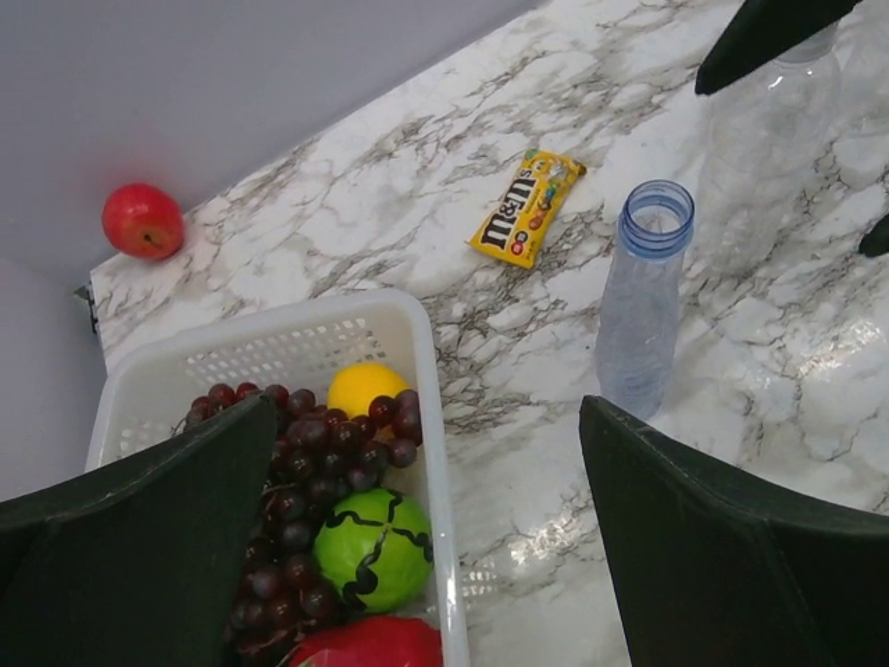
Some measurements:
The slim bottle at x=656, y=223, as compared with the yellow candy pack at x=510, y=235, is found further to the right in the image.
Sliding the yellow candy pack at x=510, y=235 over to the fruit basket at x=295, y=346 would move it in the image in this vertical direction: down.
For the fruit basket at x=295, y=346 to get to the slim bottle at x=656, y=223, it must be dragged across the image to the right.
